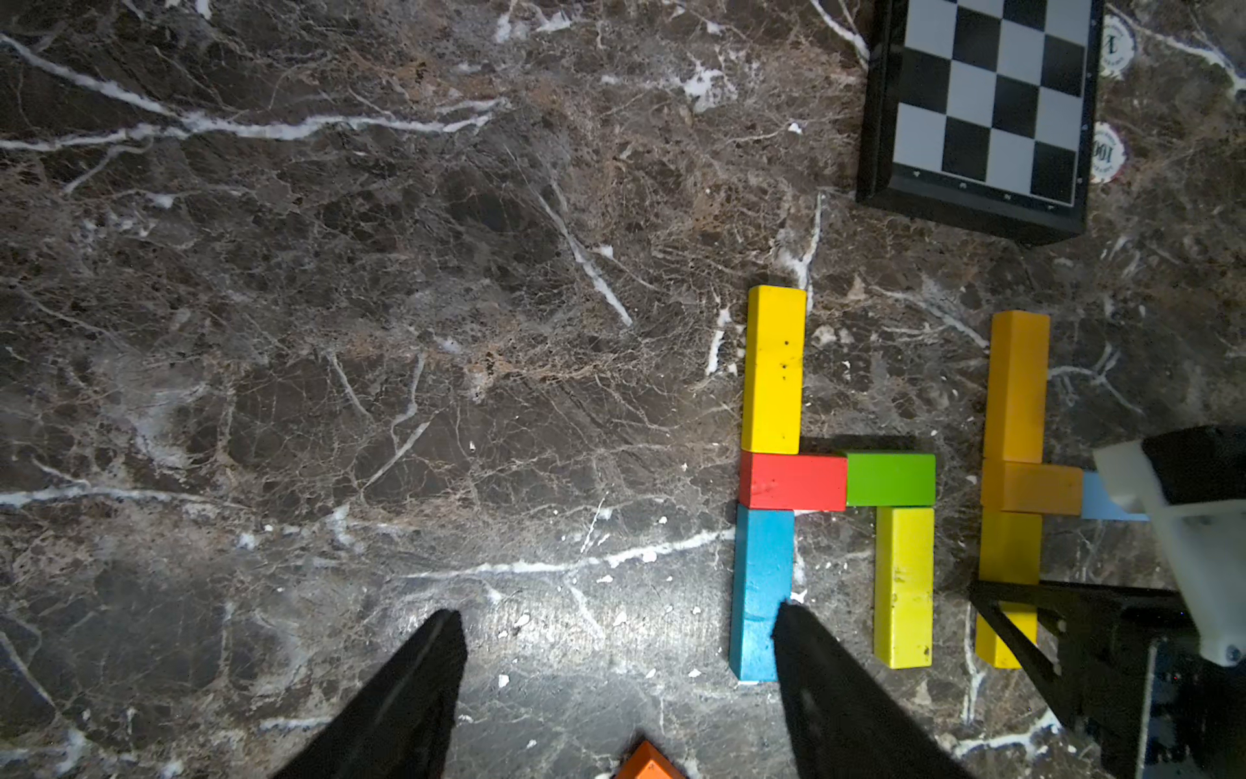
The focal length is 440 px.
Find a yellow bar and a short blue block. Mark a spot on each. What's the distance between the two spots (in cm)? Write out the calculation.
Yellow bar: at (776, 304), depth ≈ 25.1 cm
Short blue block: at (763, 528), depth ≈ 24.6 cm
Offset in the image plane ≈ 12.0 cm
Depth offset = 25.1 - 24.6 = 0.5 cm
Distance = √(offset in the image plane² + depth offset²) = √(12.0² + 0.5²) = 12.0 cm
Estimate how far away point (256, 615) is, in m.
0.22
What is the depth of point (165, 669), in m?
0.21
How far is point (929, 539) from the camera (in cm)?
26.3
